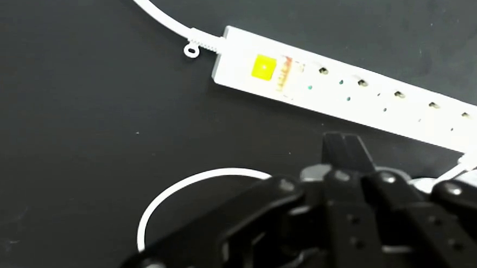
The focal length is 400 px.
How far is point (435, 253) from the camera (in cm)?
8.7
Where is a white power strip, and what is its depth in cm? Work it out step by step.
Pixel: (262, 67)
Edge pixels: (358, 123), (374, 72)
Apparent size = sqrt((374 - 358)^2 + (123 - 72)^2) = 53 px
Physical size ≈ 5.2 cm
Distance = focal length * physical size / apparent size = 400 * 5.2 / 53 = 39.2 cm
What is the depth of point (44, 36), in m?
0.339
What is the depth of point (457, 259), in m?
0.084
